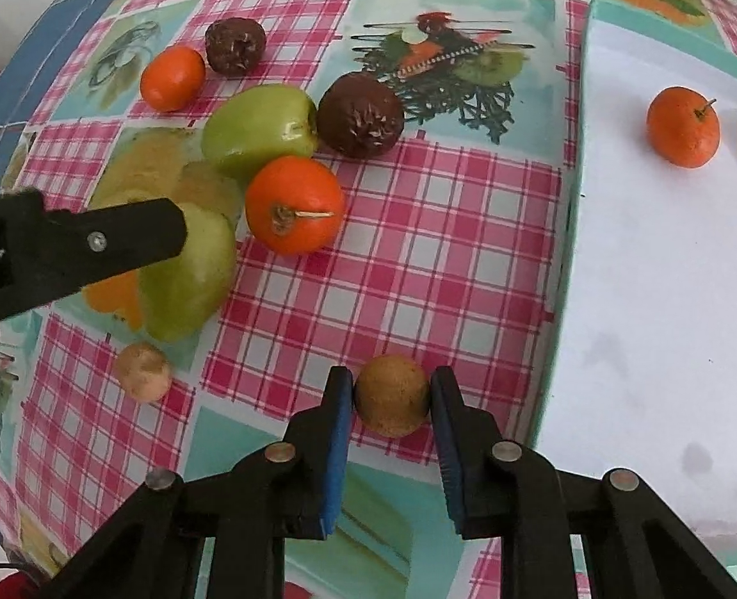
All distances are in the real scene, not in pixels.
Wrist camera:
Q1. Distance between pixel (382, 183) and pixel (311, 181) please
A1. Approximately 3.7 centimeters.

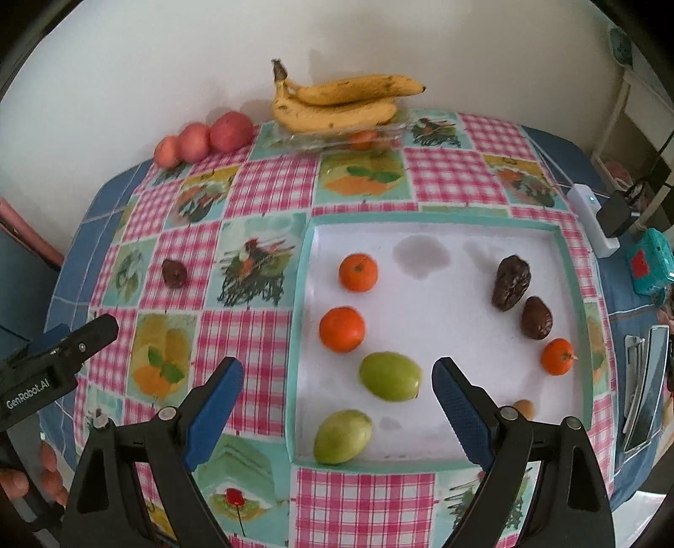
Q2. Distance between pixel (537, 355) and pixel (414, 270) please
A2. Approximately 15.8 centimeters.

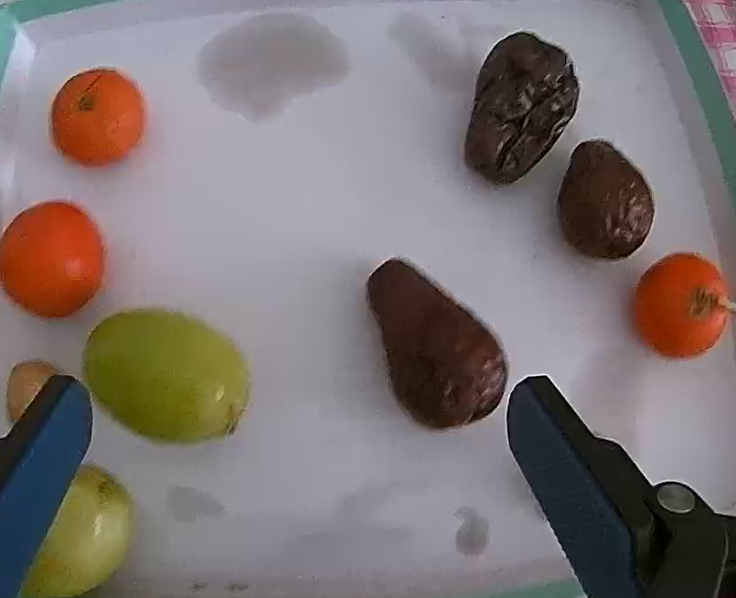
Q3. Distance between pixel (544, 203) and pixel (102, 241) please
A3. Approximately 15.4 centimeters.

